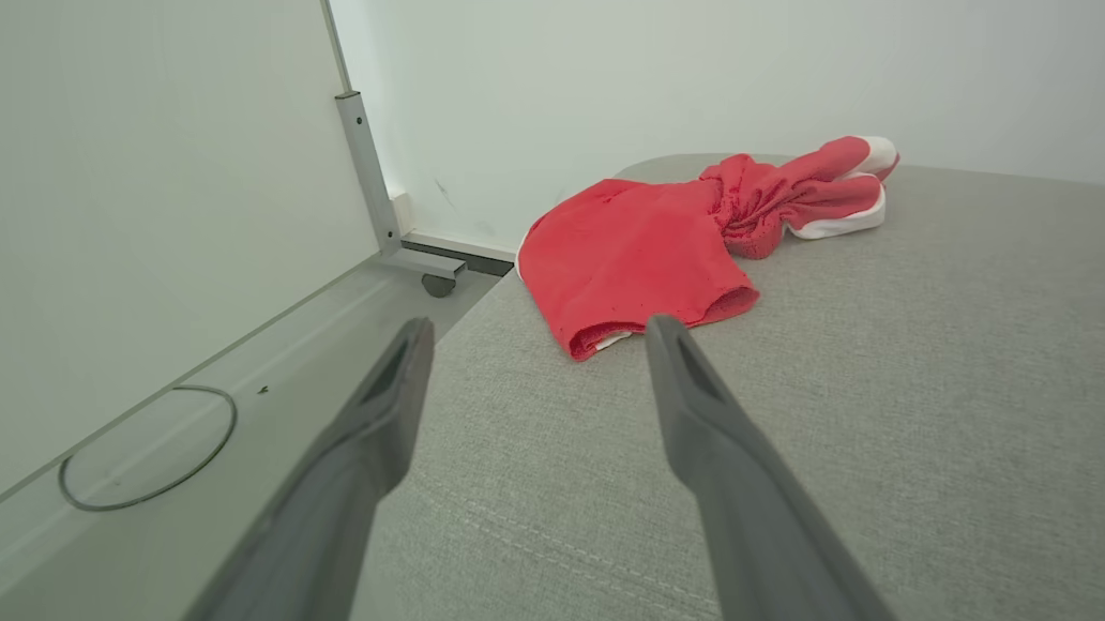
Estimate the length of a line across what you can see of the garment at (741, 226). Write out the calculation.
Physical size ~ 25.0 cm
Opposite edges: (529, 289), (882, 185)
Size in the image = sqrt((882 - 529)**2 + (289 - 185)**2) = 368 px
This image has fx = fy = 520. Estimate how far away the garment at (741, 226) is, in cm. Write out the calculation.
Distance = focal length * physical size / size in the image = 520 * 25.0 / 368 = 35.3 cm
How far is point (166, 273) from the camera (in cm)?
72.5
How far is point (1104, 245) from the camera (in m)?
0.319
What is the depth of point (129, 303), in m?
0.690
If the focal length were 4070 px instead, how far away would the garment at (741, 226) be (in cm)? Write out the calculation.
Distance = focal length * physical size / size in the image = 4070 * 25.0 / 368 = 276.5 cm
